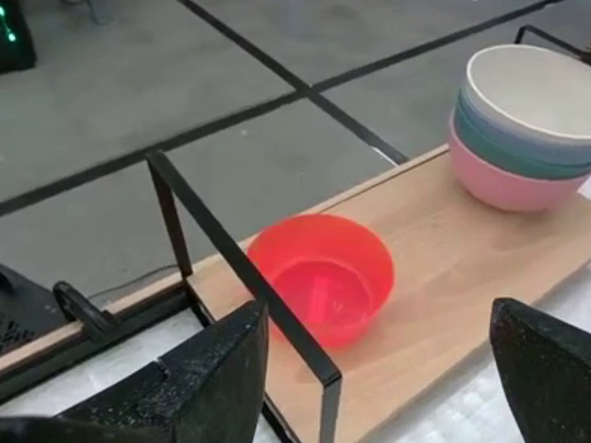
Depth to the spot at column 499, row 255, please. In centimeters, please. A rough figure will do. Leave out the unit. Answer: 45
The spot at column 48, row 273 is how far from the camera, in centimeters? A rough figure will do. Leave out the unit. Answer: 154
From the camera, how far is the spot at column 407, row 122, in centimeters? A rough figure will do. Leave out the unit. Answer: 210
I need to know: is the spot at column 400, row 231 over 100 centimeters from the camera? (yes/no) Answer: No
